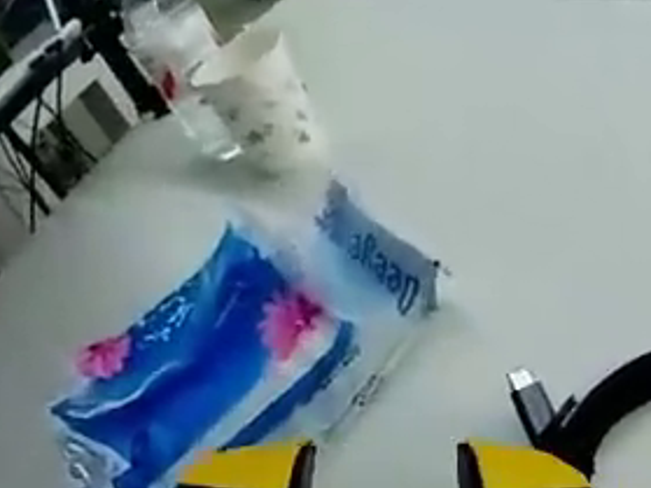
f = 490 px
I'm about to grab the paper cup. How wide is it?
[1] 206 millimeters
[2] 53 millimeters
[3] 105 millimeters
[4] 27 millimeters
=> 2
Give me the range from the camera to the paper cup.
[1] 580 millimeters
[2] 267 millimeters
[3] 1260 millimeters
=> 2
